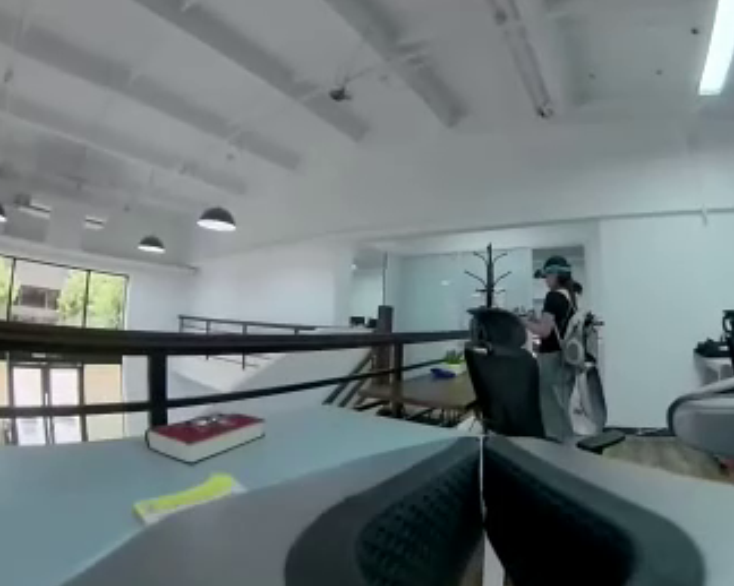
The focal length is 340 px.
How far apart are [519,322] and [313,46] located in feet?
11.617

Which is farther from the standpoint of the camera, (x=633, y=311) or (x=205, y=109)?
(x=205, y=109)

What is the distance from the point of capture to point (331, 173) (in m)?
5.424

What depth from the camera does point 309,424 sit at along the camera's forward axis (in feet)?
3.775

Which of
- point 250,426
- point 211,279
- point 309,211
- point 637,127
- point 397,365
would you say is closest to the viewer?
point 250,426

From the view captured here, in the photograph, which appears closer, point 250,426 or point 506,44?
point 250,426

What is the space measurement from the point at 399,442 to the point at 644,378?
300.2cm

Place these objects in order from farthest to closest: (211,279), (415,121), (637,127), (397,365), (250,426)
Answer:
(211,279)
(415,121)
(637,127)
(397,365)
(250,426)

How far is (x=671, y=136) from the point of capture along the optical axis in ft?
7.914

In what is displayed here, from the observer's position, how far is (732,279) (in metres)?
2.007

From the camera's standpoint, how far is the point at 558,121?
3.255 m

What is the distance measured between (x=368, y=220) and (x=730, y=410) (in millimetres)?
4916

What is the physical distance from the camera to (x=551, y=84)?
104.14 inches

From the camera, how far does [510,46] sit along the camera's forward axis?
7.689 feet

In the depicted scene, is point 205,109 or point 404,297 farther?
point 404,297

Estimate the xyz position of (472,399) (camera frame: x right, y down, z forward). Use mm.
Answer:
(484, 523, 1563)

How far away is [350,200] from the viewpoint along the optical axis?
513.5 cm

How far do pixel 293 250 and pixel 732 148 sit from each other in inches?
245.50

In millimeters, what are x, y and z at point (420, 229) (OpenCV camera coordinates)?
(658, -818, 4340)

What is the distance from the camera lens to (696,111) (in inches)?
87.26

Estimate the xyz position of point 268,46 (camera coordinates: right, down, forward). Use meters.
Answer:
(-1.194, -2.542, 3.267)

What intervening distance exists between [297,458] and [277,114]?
4.644 m

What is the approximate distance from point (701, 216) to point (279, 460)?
12.667 feet
